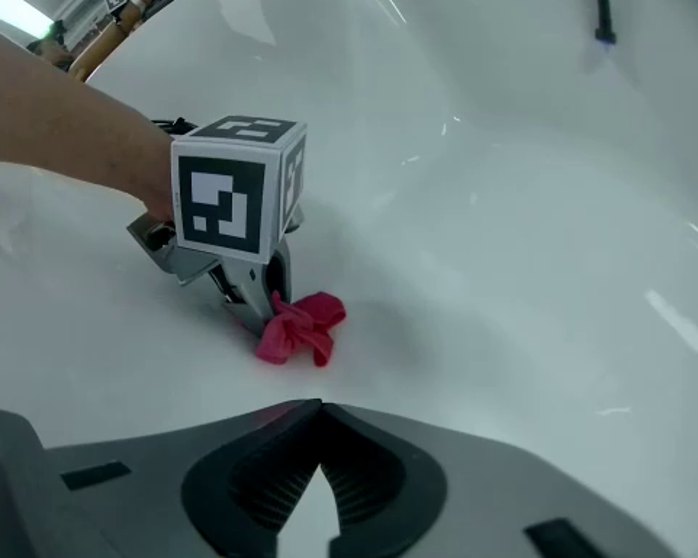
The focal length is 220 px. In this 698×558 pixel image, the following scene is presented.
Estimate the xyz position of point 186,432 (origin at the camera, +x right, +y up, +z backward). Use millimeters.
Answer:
(-57, -55, -55)

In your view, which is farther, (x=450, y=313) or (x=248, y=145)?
(x=450, y=313)

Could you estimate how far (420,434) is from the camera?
68 mm

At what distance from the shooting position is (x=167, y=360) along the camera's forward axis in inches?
7.02

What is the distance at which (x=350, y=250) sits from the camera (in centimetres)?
26.7

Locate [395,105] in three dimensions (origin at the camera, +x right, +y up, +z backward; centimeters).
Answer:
(6.6, 23.4, -25.5)

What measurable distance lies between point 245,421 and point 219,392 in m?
0.15

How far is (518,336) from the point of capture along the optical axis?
0.24m

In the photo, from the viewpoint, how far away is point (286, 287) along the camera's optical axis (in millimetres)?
222

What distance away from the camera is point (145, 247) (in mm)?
144

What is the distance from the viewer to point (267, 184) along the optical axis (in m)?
0.11

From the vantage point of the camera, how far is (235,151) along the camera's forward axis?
3.75 inches

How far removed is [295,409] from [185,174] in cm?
13.7

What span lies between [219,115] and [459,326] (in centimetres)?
38.2

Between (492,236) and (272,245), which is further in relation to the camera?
(492,236)

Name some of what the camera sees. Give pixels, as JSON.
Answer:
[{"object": "tan pole", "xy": [106, 35]}, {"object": "bright strip light", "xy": [5, 6]}]

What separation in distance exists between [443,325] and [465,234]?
117 millimetres

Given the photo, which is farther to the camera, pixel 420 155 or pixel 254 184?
pixel 420 155
